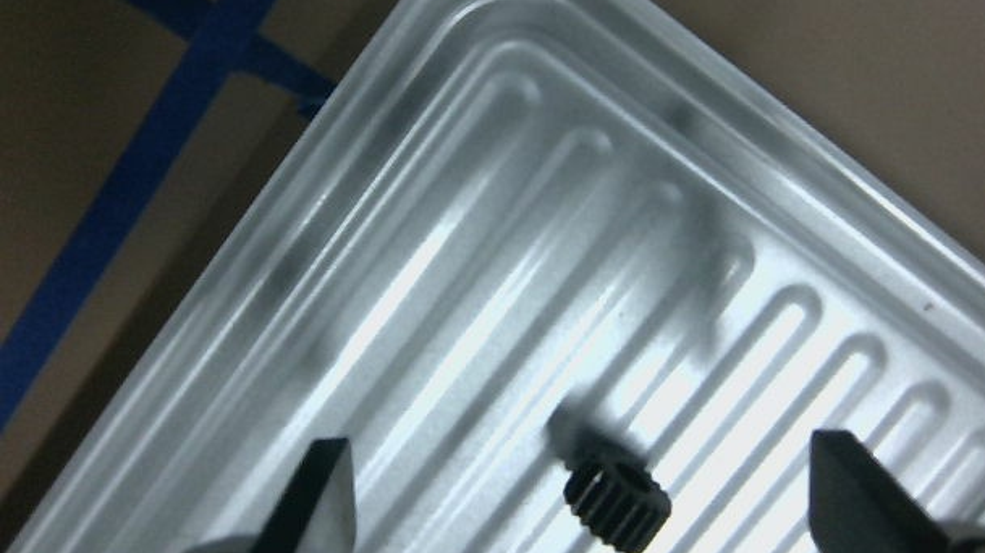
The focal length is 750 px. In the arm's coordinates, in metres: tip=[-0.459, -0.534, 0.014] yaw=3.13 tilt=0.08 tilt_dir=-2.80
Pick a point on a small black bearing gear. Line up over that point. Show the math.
Small black bearing gear: at (615, 505)
Where the gripper would land: (567, 425)
Gap right in the picture ≈ 0.007 m
Gap up in the picture ≈ -0.010 m
Picture right, in the arm's axes = (cos(yaw), sin(yaw)) = (cos(3.13), sin(3.13)) = (-1.000, 0.012)
Picture up, in the arm's axes = (-sin(yaw), cos(yaw)) = (-0.012, -1.000)
Move = gap right × picture right + gap up × picture up = 0.007 × (-1.000, 0.012) + (-0.010) × (-0.012, -1.000) = (-0.007, 0.010) m
Target = tip + move = (-0.459, -0.534) + (-0.007, 0.010) = (-0.466, -0.524) m
Length of the move = √((-0.007)² + 0.010²) = 0.012 m
Lined up before moving (within 0.02 m)? 0.012 < 0.02, so yes
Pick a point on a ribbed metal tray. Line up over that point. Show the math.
Ribbed metal tray: at (487, 198)
Where the gripper would land: (567, 425)
Gap right in the picture ≈ -0.017 m
Gap up in the picture ≈ 0.054 m
Picture right, in the arm's axes = (cos(yaw), sin(yaw)) = (cos(3.13), sin(3.13)) = (-1.000, 0.012)
Picture up, in the arm's axes = (-sin(yaw), cos(yaw)) = (-0.012, -1.000)
Move = gap right × picture right + gap up × picture up = -0.017 × (-1.000, 0.012) + 0.054 × (-0.012, -1.000) = (0.016, -0.054) m
Target = tip + move = (-0.459, -0.534) + (0.016, -0.054) = (-0.443, -0.588) m
Length of the move = √(0.016² + (-0.054)²) = 0.056 m
Lined up before moving (within 0.02 m)? 0.056 ≥ 0.02, so no
